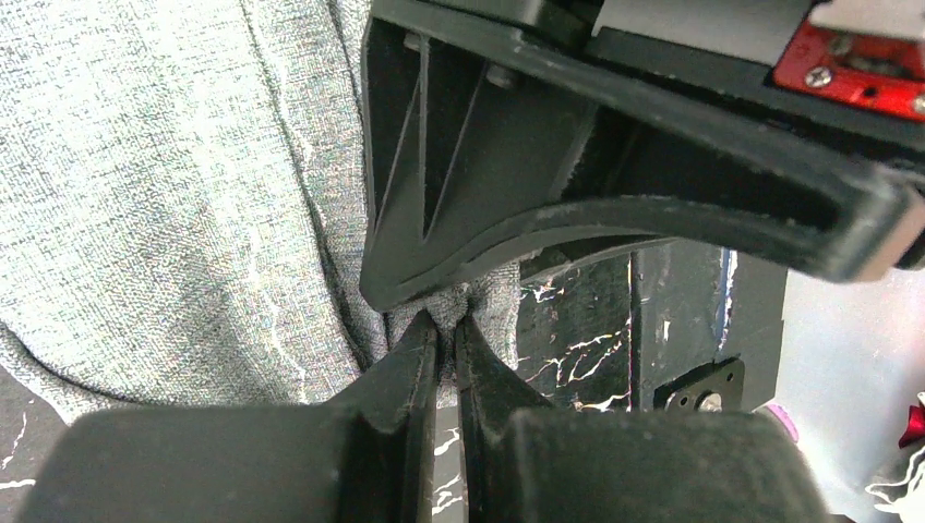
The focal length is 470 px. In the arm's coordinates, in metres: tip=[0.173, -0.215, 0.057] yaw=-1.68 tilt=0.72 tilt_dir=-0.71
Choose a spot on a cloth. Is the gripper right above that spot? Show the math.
Cloth: at (184, 206)
Spot straight below the gripper: (446, 321)
Error right in the picture: about -0.069 m
Error up in the picture: about 0.038 m
Picture right, in the arm's axes = (cos(yaw), sin(yaw)) = (cos(-1.68), sin(-1.68)) = (-0.109, -0.994)
Picture up, in the arm's axes = (-sin(yaw), cos(yaw)) = (0.994, -0.109)
Move = error right * picture right + error up * picture up = -0.069 * (-0.109, -0.994) + 0.038 * (0.994, -0.109) = (0.045, 0.064) m
Target = tip + move = (0.173, -0.215) + (0.045, 0.064) = (0.218, -0.151) m
Length of the move = sqrt(0.045^2 + 0.064^2) = 0.078 m
Lined up (within 0.02 m)? 0.078 >= 0.02, so no
